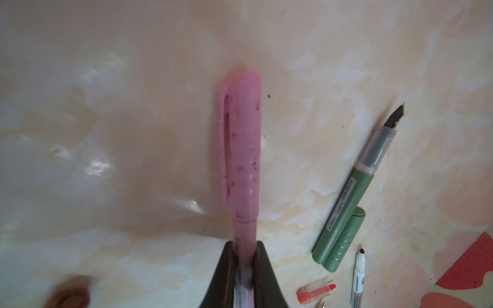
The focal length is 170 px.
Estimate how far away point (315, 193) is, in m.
0.120
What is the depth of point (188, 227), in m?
0.091
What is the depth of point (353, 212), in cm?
13.4
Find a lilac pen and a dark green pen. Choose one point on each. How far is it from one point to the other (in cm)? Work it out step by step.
Lilac pen: pixel (235, 143), depth: about 6.9 cm
Dark green pen: pixel (363, 171), depth: about 11.7 cm
Offset across the image: about 8.7 cm
Depth offset = 11.7 - 6.9 = 4.8 cm
Straight-line distance = sqrt(offset across the image^2 + depth offset^2) = sqrt(8.7^2 + 4.8^2) = 9.9 cm
